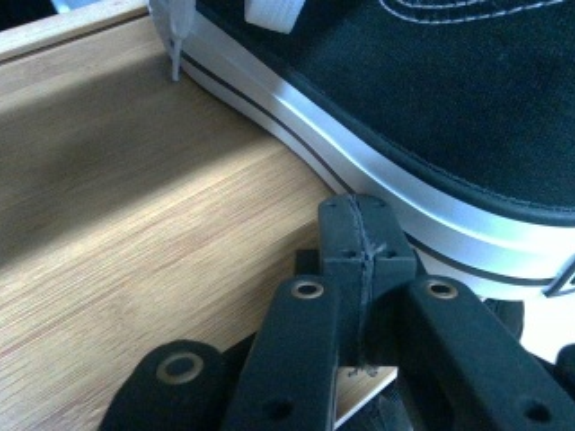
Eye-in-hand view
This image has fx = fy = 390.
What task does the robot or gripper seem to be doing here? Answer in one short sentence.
It seems to be handling or reaching for a shoe on a wooden surface.
Work out whether point x=63, y=352 or the white sole near x=437, y=216 is the more distant one.
point x=63, y=352
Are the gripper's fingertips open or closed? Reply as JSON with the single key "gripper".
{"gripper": "closed"}
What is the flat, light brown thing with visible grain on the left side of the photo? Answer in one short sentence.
It is a wooden surface.
What's the z-distance of point x=424, y=295 from the camera? Give it in millimetres.
69 mm
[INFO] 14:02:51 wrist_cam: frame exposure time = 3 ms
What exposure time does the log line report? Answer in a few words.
3 ms
Point x=327, y=250 vs point x=17, y=399, which is nearer the lens?
point x=327, y=250
From the camera's point of view, is point x=184, y=255 more than 180 mm away? (yes/no)
no
